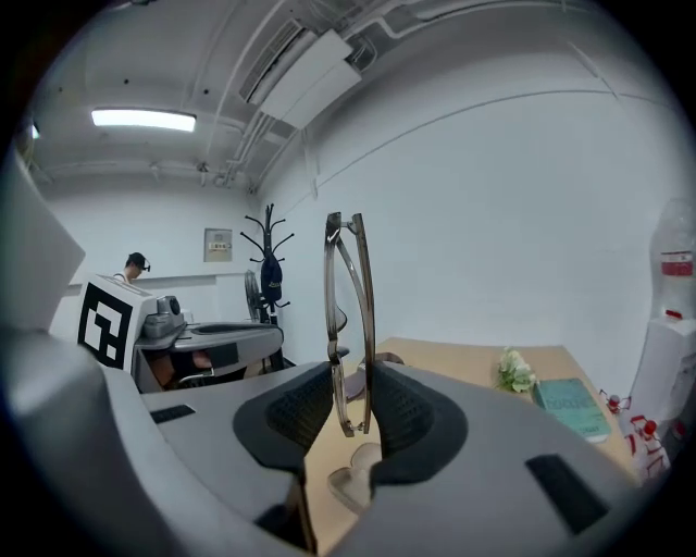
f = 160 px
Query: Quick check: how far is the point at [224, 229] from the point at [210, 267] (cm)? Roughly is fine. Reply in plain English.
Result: About 88 cm, straight-line.
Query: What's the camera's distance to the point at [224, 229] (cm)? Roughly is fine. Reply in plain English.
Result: Looks like 294 cm.
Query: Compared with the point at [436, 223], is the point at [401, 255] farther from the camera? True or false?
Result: true
